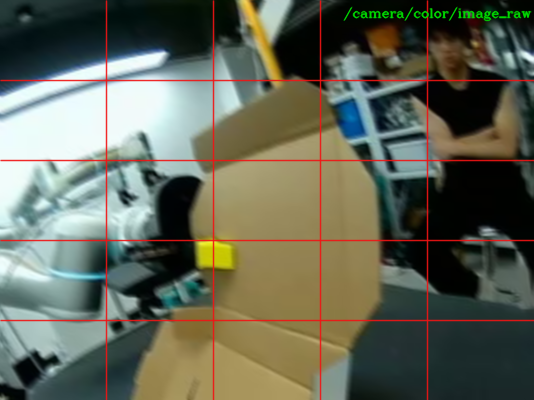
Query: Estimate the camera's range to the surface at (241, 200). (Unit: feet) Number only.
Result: 1.0
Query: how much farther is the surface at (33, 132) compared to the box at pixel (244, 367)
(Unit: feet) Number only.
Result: 8.0
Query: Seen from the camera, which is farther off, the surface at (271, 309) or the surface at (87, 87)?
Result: surface at (87, 87)
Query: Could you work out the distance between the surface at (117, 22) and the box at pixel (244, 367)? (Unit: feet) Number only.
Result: 12.4
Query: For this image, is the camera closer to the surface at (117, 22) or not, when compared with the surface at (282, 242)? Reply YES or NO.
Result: NO
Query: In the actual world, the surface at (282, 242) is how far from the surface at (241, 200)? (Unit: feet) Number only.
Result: 0.2
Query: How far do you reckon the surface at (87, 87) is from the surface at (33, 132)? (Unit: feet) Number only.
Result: 2.3
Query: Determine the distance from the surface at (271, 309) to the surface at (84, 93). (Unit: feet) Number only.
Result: 11.6
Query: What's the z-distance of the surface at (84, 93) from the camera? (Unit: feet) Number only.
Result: 10.0
